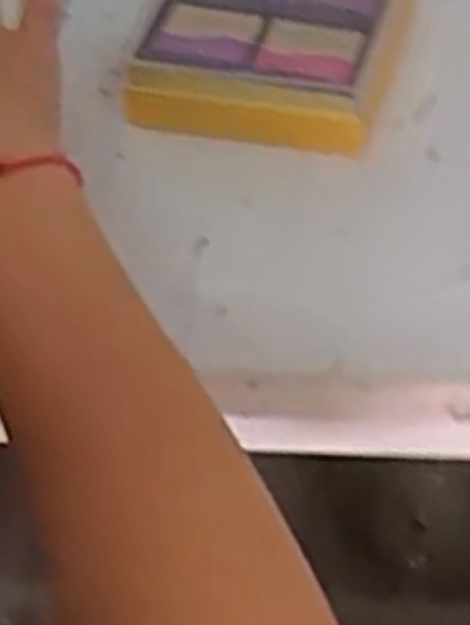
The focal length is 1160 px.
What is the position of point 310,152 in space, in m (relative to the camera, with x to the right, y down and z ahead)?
(0.031, -0.066, 0.480)

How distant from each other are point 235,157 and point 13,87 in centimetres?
10.9

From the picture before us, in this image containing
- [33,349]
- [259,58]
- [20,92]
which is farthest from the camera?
[259,58]

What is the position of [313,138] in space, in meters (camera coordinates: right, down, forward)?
(0.032, -0.070, 0.471)

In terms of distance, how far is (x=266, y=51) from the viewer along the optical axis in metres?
0.481

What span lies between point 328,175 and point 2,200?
162mm

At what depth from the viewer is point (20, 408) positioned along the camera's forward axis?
13.41 inches

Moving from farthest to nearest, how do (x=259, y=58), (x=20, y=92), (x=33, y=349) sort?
1. (x=259, y=58)
2. (x=20, y=92)
3. (x=33, y=349)

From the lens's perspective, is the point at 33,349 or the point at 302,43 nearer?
the point at 33,349

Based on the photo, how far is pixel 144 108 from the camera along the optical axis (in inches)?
19.32

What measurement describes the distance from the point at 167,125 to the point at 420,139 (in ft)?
0.347

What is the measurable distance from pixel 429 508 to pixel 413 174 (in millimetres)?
636

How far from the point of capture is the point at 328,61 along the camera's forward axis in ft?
1.548

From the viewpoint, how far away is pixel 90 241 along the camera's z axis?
1.202 ft

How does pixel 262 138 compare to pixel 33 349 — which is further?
pixel 262 138

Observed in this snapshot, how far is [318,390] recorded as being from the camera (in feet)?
1.327

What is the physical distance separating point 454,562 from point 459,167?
2.189 ft

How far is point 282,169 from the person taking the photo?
486 millimetres

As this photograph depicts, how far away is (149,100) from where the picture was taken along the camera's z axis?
0.486 metres

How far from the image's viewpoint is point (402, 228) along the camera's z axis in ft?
1.518

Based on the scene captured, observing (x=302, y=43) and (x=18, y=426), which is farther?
(x=302, y=43)

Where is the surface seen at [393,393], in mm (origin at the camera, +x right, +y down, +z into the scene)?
(55, 28, 399)

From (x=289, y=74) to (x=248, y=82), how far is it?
1.9 cm
